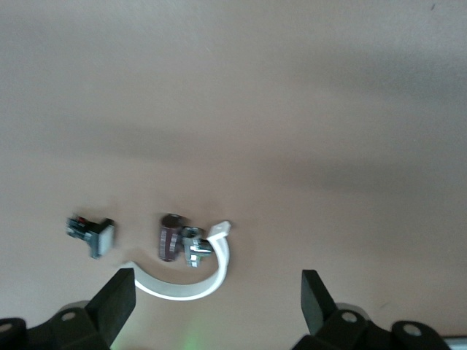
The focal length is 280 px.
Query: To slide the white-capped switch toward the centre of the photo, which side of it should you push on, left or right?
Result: left
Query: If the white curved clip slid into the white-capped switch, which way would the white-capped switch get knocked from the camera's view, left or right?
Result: left
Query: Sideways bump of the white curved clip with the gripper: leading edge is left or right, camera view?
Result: left
